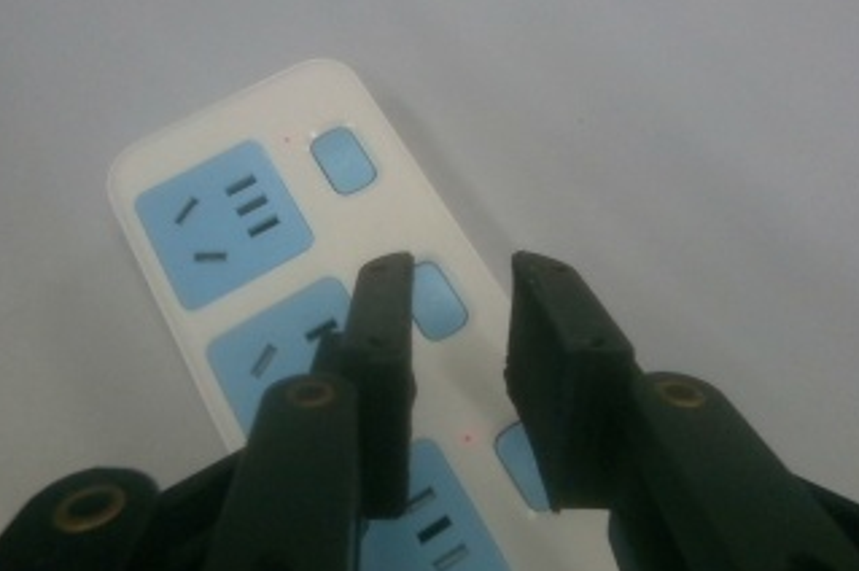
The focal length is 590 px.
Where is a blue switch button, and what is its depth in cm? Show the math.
Position in the image: (337, 152)
Endpoints: (324, 173), (362, 148)
Size in the image = √((362 − 324)² + (173 − 148)²) = 45 px
Actual size ≈ 1.2 cm
Distance = focal length × actual size / size in the image = 590 × 1.2 / 45 = 15.7 cm
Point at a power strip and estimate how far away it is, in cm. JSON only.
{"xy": [276, 189], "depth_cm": 14.4}
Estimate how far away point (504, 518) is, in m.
0.12
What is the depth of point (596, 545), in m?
0.12
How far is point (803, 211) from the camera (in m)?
0.18
